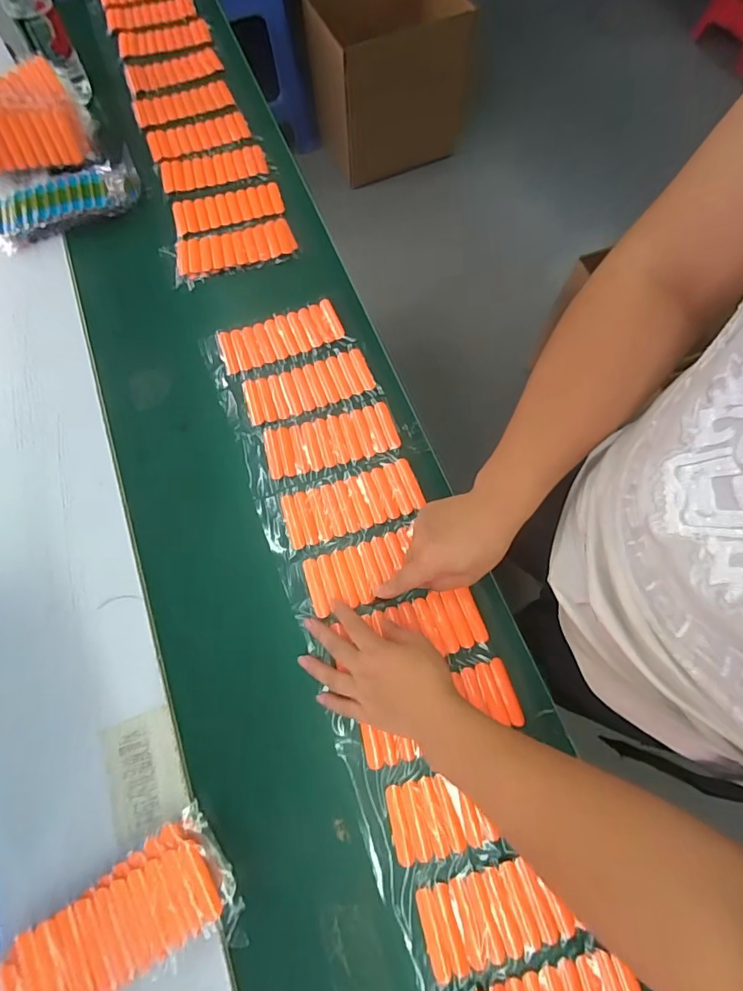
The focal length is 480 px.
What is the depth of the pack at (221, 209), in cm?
69.5
